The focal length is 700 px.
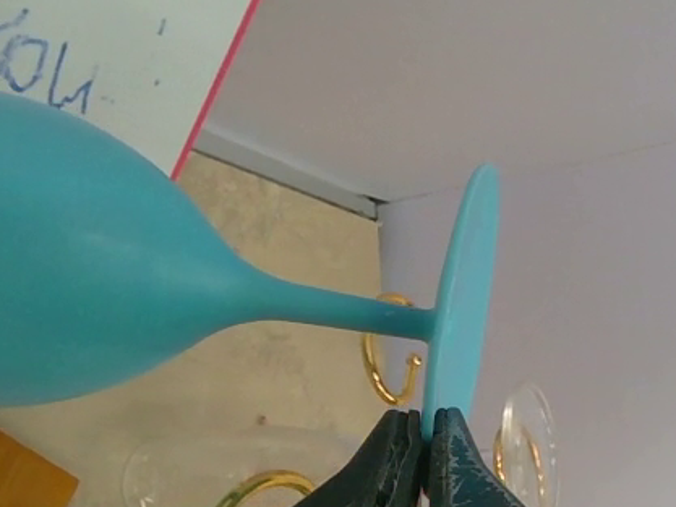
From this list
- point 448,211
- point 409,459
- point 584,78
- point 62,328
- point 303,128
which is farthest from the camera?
point 448,211

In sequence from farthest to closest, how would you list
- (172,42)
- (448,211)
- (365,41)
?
(448,211) → (365,41) → (172,42)

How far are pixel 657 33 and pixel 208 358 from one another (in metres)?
0.461

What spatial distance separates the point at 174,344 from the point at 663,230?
717 millimetres

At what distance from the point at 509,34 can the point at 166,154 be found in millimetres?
268

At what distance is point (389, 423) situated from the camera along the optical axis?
125 millimetres

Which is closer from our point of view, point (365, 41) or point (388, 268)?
point (365, 41)

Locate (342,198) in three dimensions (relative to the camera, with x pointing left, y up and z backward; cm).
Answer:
(-0.9, 6.5, -86.1)

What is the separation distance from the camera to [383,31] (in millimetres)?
522

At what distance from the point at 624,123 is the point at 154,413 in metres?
0.528

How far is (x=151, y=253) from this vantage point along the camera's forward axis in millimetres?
157

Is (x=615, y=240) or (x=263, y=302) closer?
(x=263, y=302)

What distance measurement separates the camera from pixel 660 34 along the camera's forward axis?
52.6 centimetres

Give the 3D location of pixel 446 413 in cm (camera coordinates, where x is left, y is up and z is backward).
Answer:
(-2.0, -3.0, -12.9)

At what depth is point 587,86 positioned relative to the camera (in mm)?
613

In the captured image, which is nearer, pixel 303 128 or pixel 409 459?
pixel 409 459

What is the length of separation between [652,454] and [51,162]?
0.733 m

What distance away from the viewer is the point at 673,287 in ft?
2.410

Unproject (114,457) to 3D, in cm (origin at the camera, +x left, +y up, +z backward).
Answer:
(16.1, -15.0, -53.5)

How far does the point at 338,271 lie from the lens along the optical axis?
823mm

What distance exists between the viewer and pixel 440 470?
10.0 centimetres

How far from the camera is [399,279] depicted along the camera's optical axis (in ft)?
3.050

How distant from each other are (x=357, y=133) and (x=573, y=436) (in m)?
0.419
